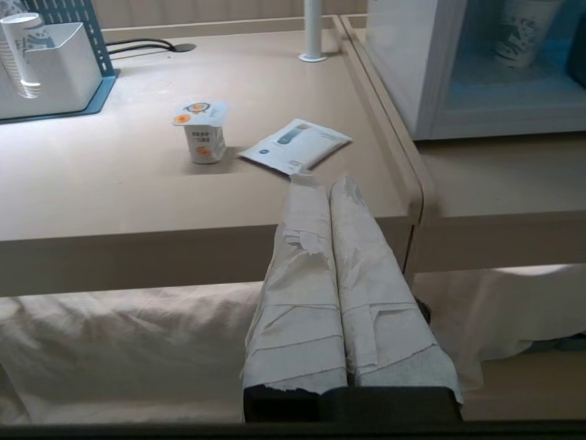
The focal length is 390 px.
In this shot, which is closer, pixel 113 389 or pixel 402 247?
pixel 402 247

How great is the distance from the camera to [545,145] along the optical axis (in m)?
0.52

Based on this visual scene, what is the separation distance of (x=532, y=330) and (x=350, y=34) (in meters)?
0.68

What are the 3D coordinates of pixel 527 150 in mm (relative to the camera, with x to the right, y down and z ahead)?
(300, -89, 508)

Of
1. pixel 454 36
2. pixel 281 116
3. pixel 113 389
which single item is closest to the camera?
pixel 454 36

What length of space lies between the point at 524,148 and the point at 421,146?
0.13 metres

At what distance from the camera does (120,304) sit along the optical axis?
2.421ft

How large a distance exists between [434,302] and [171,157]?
60.2cm

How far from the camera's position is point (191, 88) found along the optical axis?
0.70m

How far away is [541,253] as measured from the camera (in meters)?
0.47

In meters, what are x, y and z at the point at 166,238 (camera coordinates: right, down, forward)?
(-0.136, 0.019, 0.424)

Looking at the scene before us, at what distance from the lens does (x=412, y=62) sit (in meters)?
0.49

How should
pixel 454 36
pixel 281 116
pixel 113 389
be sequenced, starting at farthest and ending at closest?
pixel 113 389 → pixel 281 116 → pixel 454 36

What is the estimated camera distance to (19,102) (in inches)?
24.36

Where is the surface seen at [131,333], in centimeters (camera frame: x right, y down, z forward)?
(-29.9, 21.1, 73.2)

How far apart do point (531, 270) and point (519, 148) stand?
277 mm

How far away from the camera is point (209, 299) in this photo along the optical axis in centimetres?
72.9

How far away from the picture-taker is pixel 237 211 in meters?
0.44

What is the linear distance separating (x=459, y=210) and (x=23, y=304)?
2.534 ft

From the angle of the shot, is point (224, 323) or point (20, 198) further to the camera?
point (224, 323)

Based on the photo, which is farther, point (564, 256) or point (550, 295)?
point (550, 295)

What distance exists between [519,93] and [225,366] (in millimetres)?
651

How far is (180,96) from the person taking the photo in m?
0.68
